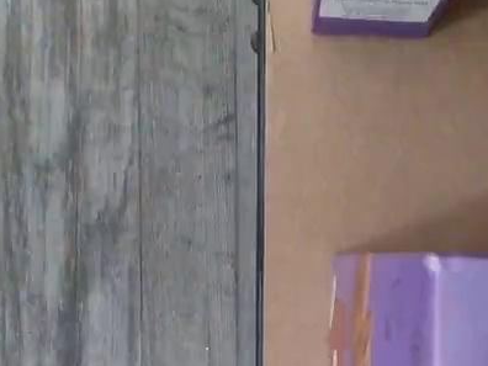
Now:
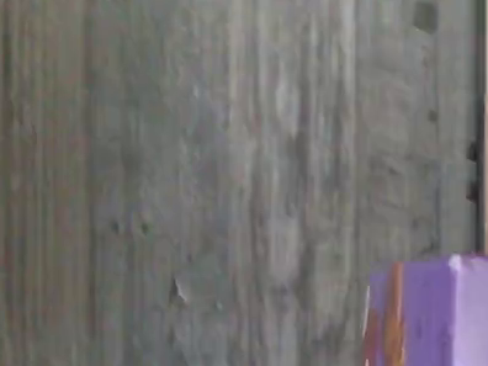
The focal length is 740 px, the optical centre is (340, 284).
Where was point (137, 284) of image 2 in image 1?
out of view
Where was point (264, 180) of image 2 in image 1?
[23, 31]
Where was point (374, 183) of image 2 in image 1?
[158, 40]
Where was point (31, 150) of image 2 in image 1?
out of view
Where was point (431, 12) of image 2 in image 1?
out of view
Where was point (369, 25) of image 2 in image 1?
out of view
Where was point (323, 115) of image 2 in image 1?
out of view
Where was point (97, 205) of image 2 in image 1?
out of view
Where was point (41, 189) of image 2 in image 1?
out of view
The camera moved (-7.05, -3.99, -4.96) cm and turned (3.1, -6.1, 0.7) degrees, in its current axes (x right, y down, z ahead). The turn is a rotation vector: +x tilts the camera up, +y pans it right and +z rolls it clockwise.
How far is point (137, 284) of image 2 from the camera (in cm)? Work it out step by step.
Match in image 1: out of view, so can't triangulate
Estimated depth ≈ 43.2 cm
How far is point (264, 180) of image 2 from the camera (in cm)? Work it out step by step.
Match in image 1: (23, 31)
Lens distortion: small
Corrected for the turn = (23, 31) rotated by (-3.1, 6.1, -0.7) degrees = (114, 87)
Disparity in x = 114 − 264 = -150 px
Pixels from centre = 114 − 340 = -226 px
Depth = (focal length × move right − pixels from centre × move ahead) ÷ disparity = (740 × (-7.05) − (-226) × (-4.96)) ÷ (-150) = (-5217 − 1120.96) ÷ (-150) = -6337.96 ÷ (-150) = 42.3 cm
